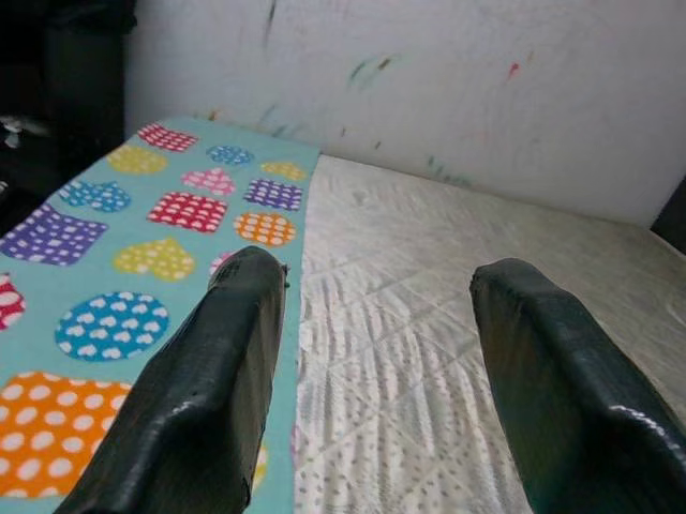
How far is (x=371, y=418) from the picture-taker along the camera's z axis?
0.567m

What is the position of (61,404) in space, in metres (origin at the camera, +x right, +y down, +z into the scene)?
(-0.311, 0.166, 0.481)

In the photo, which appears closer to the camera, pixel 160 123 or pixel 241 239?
pixel 241 239

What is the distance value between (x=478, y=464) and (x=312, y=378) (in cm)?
23.8

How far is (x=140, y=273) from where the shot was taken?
70.3 centimetres

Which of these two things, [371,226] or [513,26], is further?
[513,26]

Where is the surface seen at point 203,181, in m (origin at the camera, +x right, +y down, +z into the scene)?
(-0.327, -0.170, 1.015)

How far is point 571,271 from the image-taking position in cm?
111.2

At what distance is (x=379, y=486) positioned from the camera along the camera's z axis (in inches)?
19.25

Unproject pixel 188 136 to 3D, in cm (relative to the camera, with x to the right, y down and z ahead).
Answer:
(-42.9, -32.5, 120.1)

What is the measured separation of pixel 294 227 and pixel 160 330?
0.404 metres

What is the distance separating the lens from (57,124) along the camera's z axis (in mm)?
1025

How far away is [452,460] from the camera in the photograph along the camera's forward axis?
1.773 ft

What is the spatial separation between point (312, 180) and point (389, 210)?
22.8cm

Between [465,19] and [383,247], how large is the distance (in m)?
0.774

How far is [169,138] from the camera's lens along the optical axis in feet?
3.799

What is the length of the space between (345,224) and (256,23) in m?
0.686

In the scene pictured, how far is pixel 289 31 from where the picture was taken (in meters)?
1.261

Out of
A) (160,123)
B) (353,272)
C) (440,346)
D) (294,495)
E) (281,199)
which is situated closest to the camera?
(294,495)

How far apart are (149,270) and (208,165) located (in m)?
0.453

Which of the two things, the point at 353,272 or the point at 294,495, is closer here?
the point at 294,495

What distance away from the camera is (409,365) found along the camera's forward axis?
0.668 meters

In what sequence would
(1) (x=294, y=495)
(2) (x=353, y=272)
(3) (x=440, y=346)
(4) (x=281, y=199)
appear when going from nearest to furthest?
(1) (x=294, y=495), (3) (x=440, y=346), (2) (x=353, y=272), (4) (x=281, y=199)
